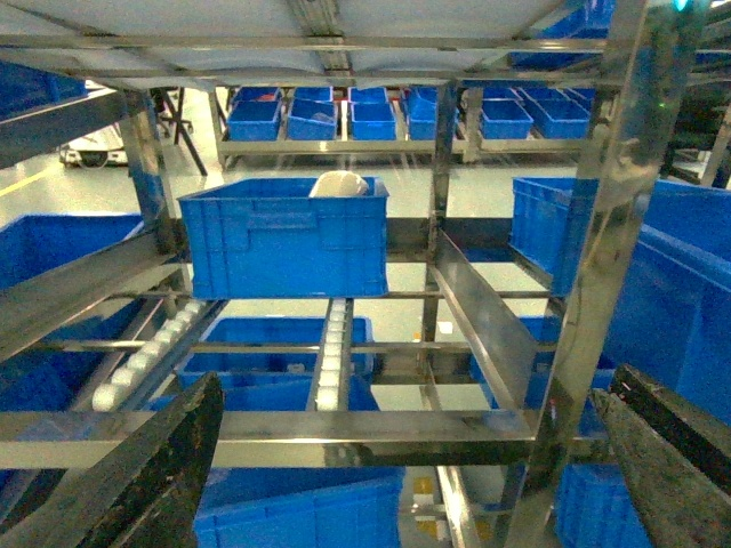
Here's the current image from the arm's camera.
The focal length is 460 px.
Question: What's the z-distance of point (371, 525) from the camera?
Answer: about 68.8 centimetres

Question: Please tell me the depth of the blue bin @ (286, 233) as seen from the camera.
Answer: about 69.9 centimetres

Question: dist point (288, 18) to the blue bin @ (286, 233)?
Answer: about 33.5 centimetres

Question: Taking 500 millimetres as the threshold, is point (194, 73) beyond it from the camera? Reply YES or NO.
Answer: YES

